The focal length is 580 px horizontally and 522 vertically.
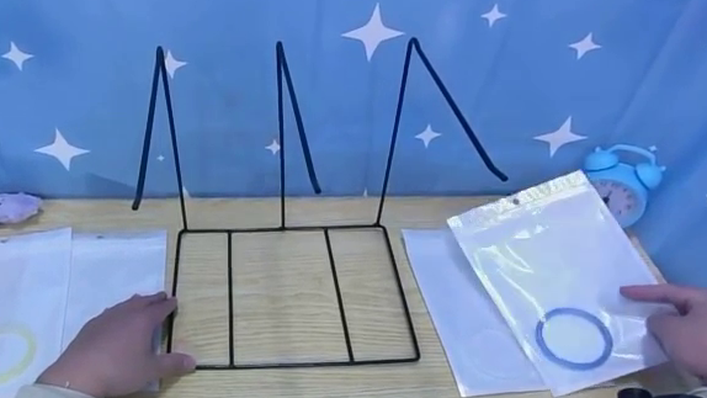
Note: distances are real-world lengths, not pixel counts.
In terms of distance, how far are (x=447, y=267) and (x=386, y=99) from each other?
22.8cm

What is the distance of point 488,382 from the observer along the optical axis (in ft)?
1.931

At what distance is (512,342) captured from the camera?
2.055ft

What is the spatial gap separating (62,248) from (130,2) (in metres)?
0.314

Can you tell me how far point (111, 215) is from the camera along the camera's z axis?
69.7cm

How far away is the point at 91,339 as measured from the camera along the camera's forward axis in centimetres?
47.9

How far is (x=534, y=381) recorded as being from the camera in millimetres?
595

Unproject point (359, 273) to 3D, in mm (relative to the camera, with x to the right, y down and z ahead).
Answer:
(7, 96, 678)

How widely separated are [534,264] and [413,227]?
0.150m

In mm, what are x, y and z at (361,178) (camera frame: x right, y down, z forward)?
(9, -29, 763)

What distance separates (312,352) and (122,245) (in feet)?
0.879

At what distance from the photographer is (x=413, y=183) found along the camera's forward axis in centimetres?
77.4

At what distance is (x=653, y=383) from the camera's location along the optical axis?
662 millimetres

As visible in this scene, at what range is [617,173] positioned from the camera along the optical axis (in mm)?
763

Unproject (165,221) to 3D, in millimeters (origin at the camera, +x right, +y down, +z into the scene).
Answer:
(-232, 31, 698)

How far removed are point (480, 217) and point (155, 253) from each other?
38.0 centimetres

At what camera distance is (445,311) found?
65.0cm
